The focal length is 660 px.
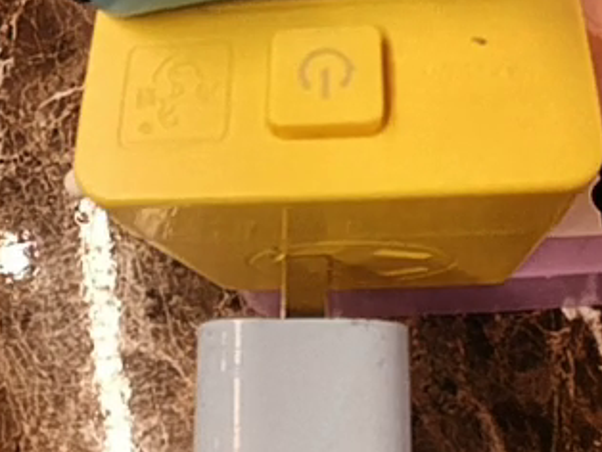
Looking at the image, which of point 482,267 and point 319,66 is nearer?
point 319,66

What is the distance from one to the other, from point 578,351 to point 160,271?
0.102m

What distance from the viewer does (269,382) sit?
0.247 feet

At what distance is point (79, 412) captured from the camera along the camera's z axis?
15.1 centimetres

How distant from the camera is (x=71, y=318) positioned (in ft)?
0.522

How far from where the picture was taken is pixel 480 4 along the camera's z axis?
67mm

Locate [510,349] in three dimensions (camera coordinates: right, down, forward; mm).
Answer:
(47, 29, 143)

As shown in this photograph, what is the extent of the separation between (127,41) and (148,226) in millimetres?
22

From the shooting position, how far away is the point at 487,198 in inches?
2.58

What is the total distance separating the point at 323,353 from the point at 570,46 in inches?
1.75

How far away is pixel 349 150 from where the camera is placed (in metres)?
0.067

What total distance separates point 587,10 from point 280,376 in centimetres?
6.7

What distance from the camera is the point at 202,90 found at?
71 millimetres

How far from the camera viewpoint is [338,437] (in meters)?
0.073

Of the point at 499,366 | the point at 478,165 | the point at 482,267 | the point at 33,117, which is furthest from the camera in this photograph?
the point at 33,117

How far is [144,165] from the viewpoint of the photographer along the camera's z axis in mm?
70

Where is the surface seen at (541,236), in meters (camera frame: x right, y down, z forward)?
(0.030, 0.002, 0.078)

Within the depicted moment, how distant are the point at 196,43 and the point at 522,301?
0.098 metres

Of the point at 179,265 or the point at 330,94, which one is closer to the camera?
the point at 330,94

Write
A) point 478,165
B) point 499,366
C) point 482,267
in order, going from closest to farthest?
1. point 478,165
2. point 482,267
3. point 499,366

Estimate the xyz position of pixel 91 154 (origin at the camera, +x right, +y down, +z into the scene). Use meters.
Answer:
(-0.024, -0.008, 0.071)

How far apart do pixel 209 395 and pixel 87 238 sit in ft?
0.331

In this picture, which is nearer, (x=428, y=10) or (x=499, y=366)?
(x=428, y=10)
